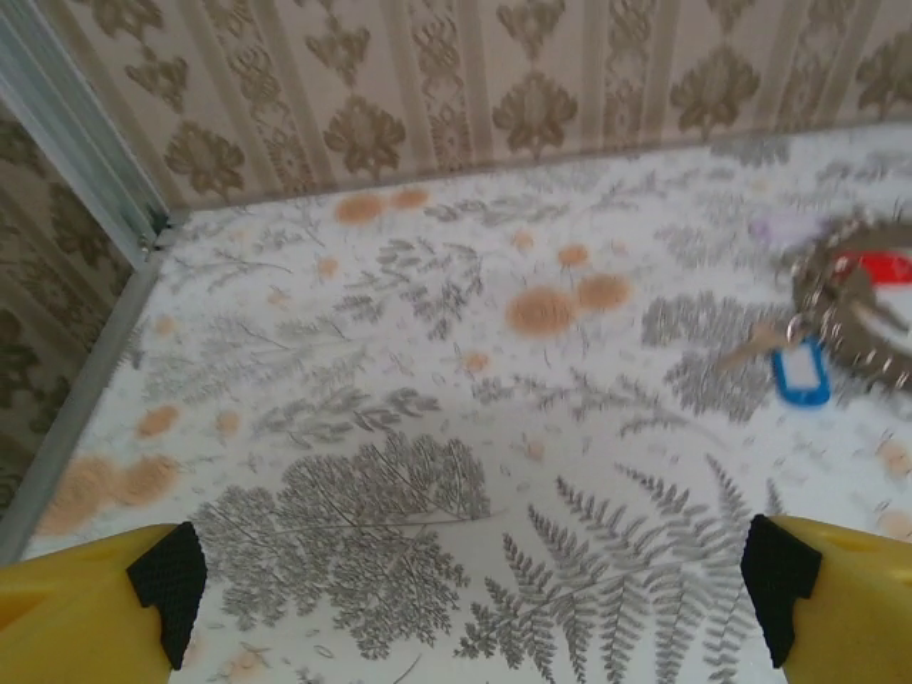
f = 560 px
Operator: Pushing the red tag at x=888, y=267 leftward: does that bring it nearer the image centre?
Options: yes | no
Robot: yes
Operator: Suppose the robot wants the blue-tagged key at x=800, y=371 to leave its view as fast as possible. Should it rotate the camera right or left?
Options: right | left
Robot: left
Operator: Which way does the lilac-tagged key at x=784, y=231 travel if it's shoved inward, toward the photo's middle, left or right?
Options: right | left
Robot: left
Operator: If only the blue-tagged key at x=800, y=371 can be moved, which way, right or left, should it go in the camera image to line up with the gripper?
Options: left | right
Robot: left
